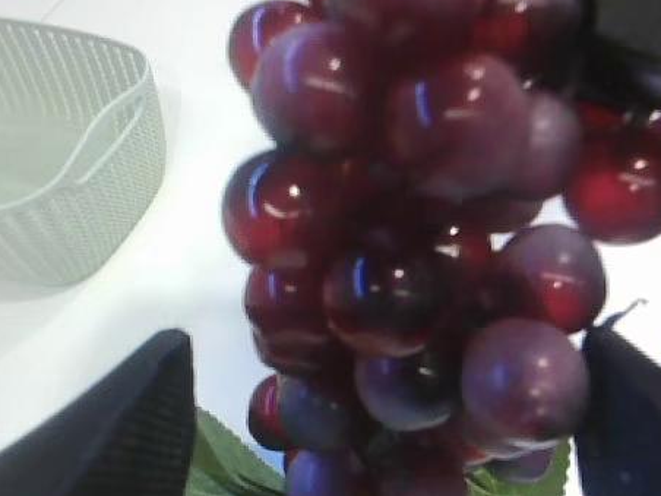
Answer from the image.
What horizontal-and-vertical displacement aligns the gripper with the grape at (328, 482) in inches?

0.4 inches left and 0.7 inches down, then it's aligned.

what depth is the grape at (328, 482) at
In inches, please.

4.8 inches.

